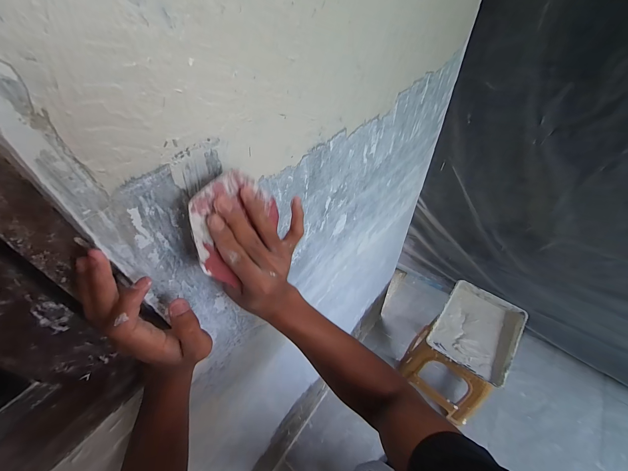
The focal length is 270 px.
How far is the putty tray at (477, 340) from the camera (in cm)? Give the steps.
Endpoints: (440, 313), (516, 352)
Actual span: about 36.6 cm
Span in pixels = sqrt((516 - 440)^2 + (352 - 313)^2) = 85 px
Depth = focal length * actual span / span in pixels = 270 * 36.6 / 85 = 116.3 cm
